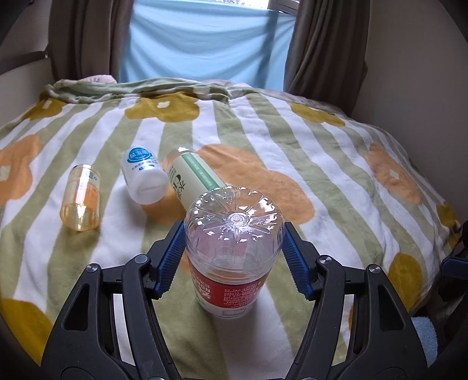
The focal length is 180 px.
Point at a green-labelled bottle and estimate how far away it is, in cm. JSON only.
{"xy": [190, 178], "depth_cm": 21.3}
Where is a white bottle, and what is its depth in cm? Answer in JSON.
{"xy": [143, 175], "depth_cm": 21.0}
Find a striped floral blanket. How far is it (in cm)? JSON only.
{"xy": [322, 181], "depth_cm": 33.9}
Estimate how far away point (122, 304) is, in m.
0.12
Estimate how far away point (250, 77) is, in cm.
106.3
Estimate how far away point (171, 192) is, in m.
0.26
